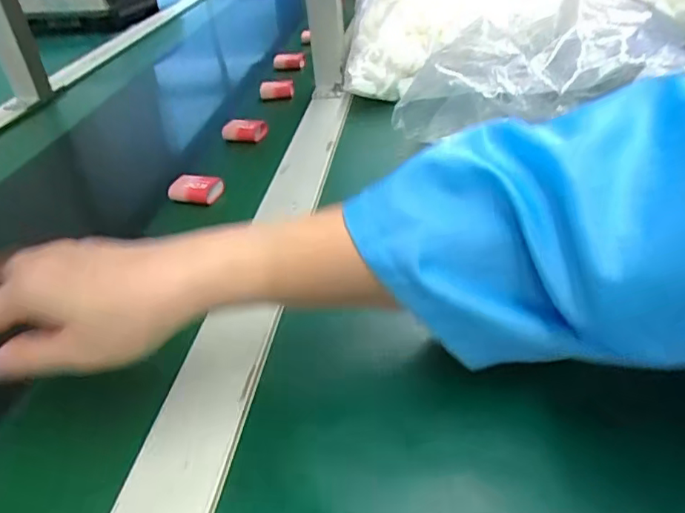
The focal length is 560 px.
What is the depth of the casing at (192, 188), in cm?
53.1
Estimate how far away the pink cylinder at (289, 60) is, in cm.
80.0
